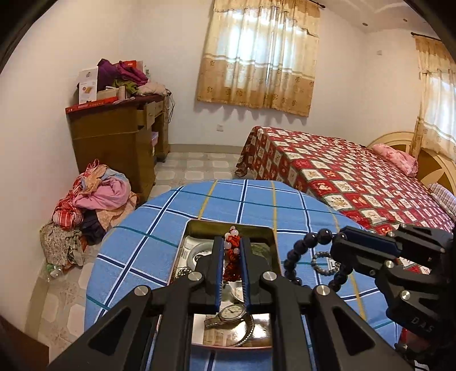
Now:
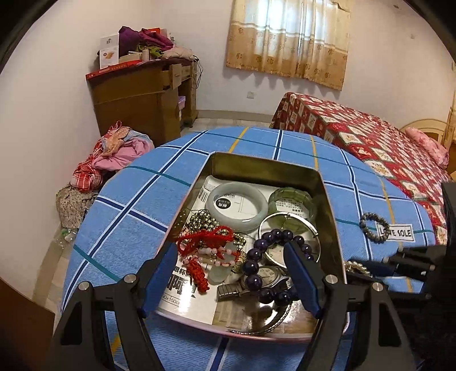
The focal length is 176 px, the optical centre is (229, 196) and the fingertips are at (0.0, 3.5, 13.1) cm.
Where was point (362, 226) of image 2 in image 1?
[313, 264]
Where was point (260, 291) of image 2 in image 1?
[232, 321]
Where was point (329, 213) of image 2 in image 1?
[278, 263]
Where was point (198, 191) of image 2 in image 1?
[180, 250]
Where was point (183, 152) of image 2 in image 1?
[164, 213]
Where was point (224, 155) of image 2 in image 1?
[198, 221]
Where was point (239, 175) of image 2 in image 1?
[210, 233]
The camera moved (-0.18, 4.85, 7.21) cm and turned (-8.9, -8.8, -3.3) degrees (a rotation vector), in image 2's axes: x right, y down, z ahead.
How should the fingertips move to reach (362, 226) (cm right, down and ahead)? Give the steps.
Same point in image 1: (313, 264)
Lens distortion: too large to triangulate
Depth by eye ≈ 19.7 cm
Right of the camera ≈ 19.0 cm
Down from the camera ≈ 4.3 cm
Offset = (right, down, depth) - fingertips = (19.0, 4.3, 19.7) - (0.0, 3.5, 13.1) = (19.0, 0.8, 6.6) cm
Would closing now pinch that exact spot? no
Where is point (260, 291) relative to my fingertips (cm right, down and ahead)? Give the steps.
Same point in image 1: (232, 321)
Lens distortion: too large to triangulate
Depth by eye ≈ 11.5 cm
Right of the camera ≈ 2.2 cm
Down from the camera ≈ 7.0 cm
Offset = (right, down, depth) - fingertips = (2.2, 7.0, 11.5) - (0.0, 3.5, 13.1) = (2.2, 3.5, -1.6) cm
Would closing now pinch that exact spot? no
